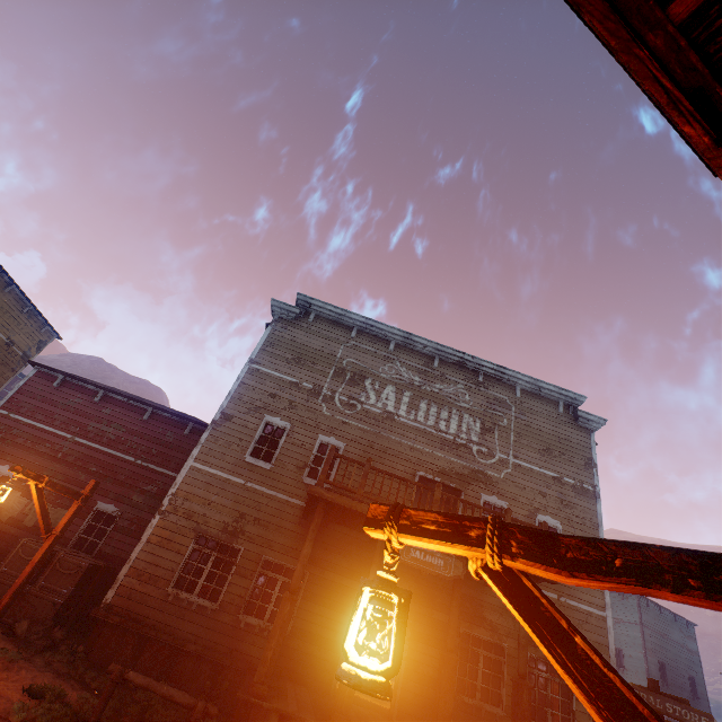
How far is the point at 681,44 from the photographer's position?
4.52ft

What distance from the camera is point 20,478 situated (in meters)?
12.8

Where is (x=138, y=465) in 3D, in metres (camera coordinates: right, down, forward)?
(-8.45, 3.96, 13.70)

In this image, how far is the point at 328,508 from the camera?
9.91 metres

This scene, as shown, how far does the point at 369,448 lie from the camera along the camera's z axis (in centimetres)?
1273

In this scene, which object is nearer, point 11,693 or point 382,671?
point 382,671

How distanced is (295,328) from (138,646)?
1070cm

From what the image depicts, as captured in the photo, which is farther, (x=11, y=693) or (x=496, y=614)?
(x=496, y=614)

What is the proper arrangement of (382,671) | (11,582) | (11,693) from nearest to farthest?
1. (382,671)
2. (11,693)
3. (11,582)

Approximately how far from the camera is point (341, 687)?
705 centimetres

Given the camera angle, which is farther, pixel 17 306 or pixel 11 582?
pixel 17 306

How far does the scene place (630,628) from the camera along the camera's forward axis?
28781 millimetres

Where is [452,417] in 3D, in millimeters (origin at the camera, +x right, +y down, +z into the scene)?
(3578, 2217, 14047)

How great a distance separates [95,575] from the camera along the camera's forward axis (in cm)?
1081

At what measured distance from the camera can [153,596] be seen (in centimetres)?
942

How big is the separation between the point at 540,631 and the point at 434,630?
11.1 m

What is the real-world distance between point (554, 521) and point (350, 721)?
906 centimetres

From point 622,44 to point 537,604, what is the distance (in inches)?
77.5

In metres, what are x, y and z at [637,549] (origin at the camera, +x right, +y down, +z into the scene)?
(0.98, 0.67, 1.27)

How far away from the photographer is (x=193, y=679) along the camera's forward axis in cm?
880

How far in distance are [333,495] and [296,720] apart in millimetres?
3937

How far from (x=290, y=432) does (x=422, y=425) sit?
192 inches

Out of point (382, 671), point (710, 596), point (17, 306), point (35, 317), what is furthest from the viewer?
point (35, 317)
